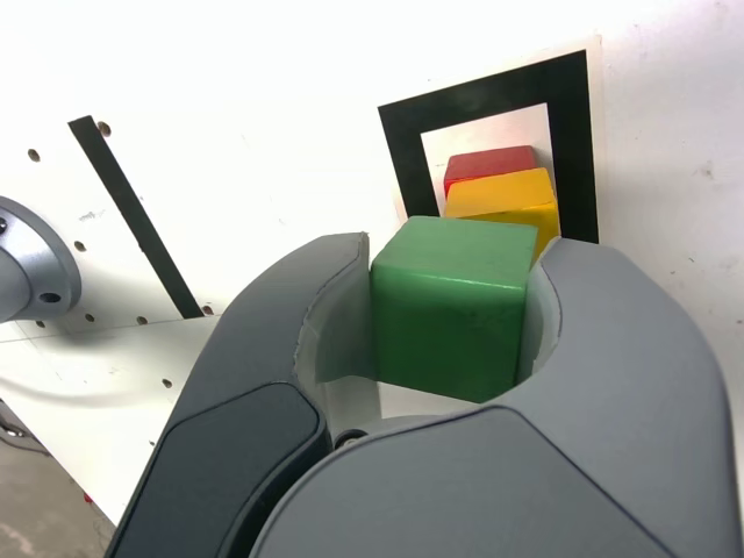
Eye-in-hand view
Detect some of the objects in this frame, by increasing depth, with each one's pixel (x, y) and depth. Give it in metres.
yellow block: [527, 197]; 0.166 m
red block: [477, 165]; 0.211 m

